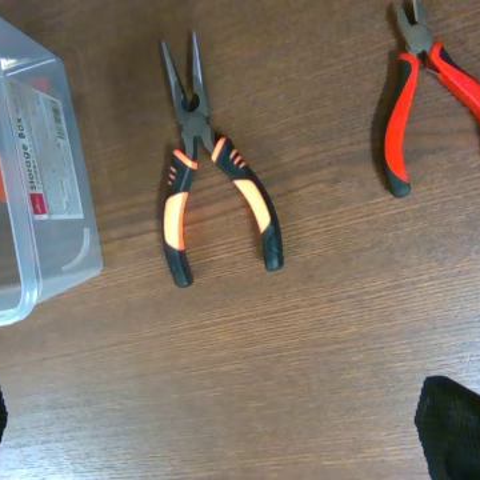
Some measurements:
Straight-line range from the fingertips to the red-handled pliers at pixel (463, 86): 9 in.
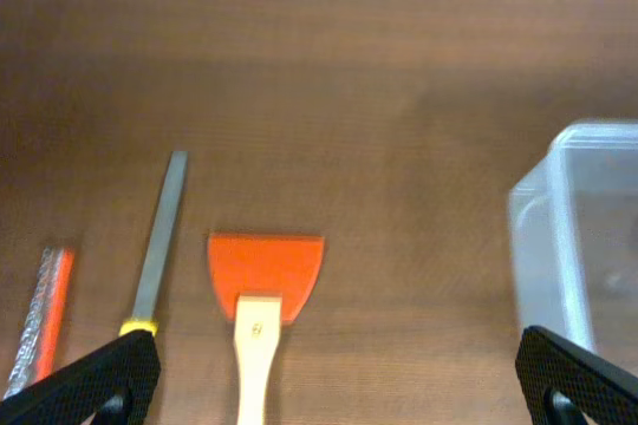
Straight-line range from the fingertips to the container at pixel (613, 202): 14 in.
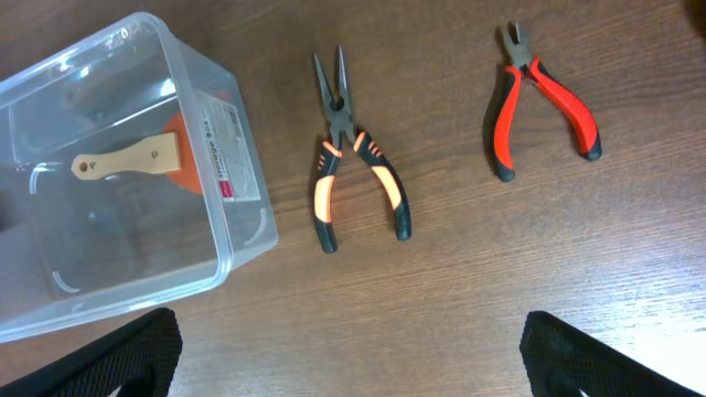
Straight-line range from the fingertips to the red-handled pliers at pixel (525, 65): 9 in.
